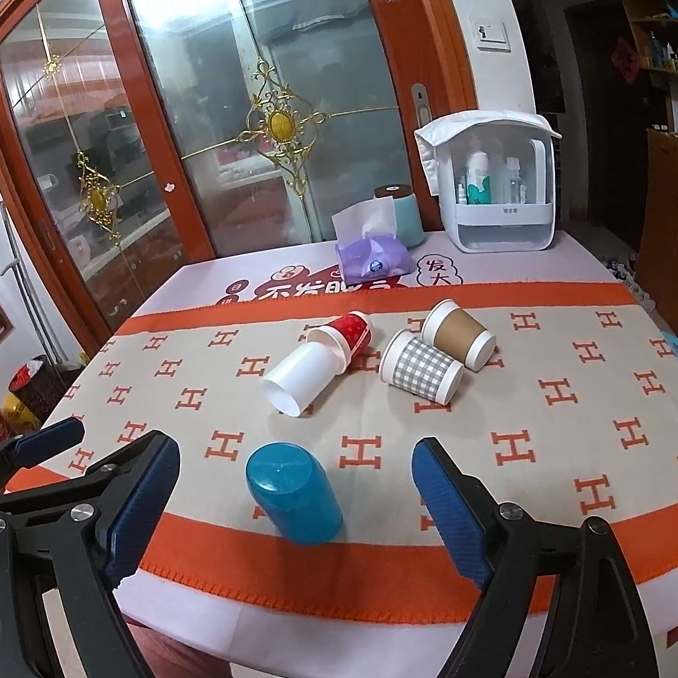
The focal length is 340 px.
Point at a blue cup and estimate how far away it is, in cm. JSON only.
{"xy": [288, 482], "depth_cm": 25.3}
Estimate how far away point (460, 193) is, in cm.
59.0
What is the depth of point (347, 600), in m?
0.248
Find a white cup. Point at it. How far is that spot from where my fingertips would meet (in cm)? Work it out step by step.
Where the fingertips would meet: at (297, 448), depth ≈ 12.9 cm
White cup: at (303, 372), depth ≈ 42.8 cm
Forward = object depth − fingertip depth = 42.8 − 12.9 = 29.9 cm
Right of the fingertips ≈ 1.0 cm
Down from the fingertips ≈ -1.4 cm
Straight-line distance = √(forward² + right² + down²) = √(29.9² + 1.0² + (-1.4)²) = 29.9 cm
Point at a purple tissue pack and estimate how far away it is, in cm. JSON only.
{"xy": [374, 257], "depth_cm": 63.7}
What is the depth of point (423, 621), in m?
0.212
